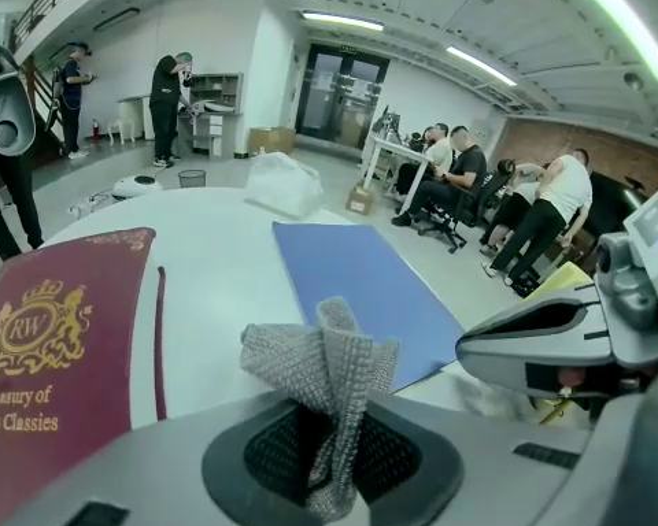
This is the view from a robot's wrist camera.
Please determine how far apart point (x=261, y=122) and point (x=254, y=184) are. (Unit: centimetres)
374.4
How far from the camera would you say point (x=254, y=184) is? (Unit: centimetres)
28.1
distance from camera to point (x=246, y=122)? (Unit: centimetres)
270.7
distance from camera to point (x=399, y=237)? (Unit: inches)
76.8
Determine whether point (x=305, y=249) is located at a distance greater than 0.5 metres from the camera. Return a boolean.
False
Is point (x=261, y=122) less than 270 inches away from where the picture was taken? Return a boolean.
True
